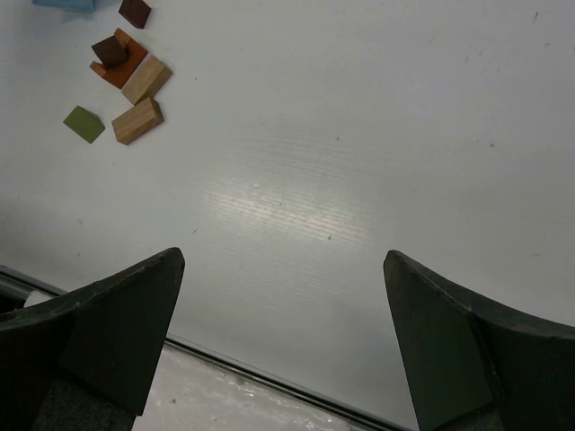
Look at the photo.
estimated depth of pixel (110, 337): 9.4 cm
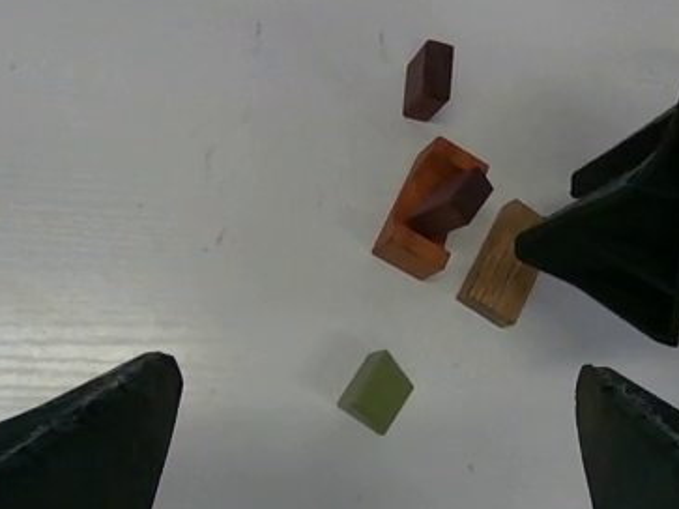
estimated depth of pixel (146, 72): 35.2 cm
